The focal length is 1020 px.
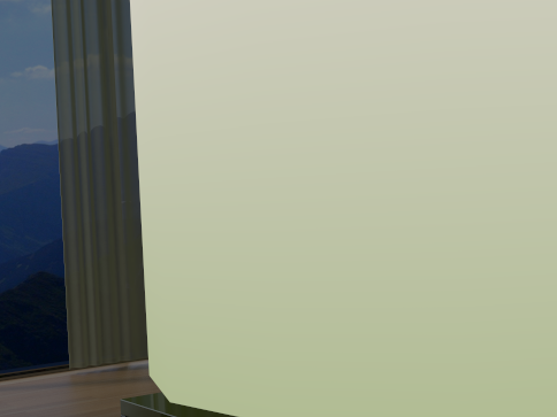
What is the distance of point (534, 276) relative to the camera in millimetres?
358

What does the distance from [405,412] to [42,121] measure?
37.3ft

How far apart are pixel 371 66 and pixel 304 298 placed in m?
0.09

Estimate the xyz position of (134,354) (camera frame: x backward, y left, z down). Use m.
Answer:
(-5.67, 0.81, 0.81)

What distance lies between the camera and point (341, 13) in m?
0.36

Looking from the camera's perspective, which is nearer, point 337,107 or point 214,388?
point 337,107

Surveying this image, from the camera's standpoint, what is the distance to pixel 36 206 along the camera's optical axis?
11350 mm

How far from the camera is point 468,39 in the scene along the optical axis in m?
0.35

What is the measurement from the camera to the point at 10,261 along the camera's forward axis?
11.3m

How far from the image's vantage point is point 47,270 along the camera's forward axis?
1138cm

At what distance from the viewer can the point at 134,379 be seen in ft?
17.2

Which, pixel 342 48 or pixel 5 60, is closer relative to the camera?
pixel 342 48

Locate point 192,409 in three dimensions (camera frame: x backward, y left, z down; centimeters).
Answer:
(-280, 24, 55)

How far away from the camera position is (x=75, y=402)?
4.71 m

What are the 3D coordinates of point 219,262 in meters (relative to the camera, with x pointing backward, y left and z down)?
(-0.40, 0.02, 0.02)

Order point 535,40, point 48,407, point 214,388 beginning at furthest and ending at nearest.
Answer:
point 48,407
point 214,388
point 535,40

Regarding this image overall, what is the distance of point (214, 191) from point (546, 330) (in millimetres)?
134

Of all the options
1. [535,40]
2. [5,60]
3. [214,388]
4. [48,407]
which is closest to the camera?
[535,40]

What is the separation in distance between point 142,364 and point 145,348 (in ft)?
0.32

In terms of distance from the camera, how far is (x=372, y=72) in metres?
0.36

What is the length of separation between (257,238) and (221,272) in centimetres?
3

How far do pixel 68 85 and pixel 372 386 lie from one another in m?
5.29

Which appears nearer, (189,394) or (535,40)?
(535,40)
